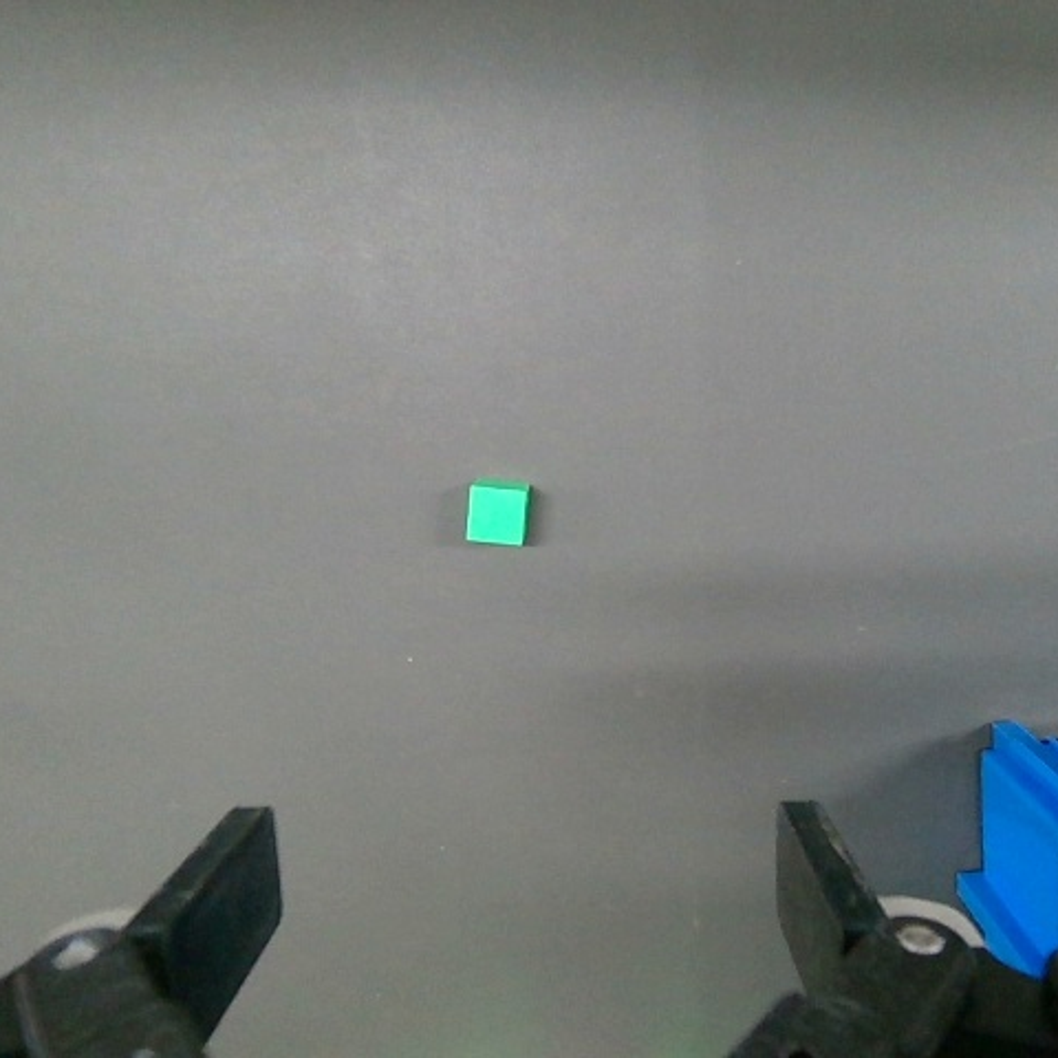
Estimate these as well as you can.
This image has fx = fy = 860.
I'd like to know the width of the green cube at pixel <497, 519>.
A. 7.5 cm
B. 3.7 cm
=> B
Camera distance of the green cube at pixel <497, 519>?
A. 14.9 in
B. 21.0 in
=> B
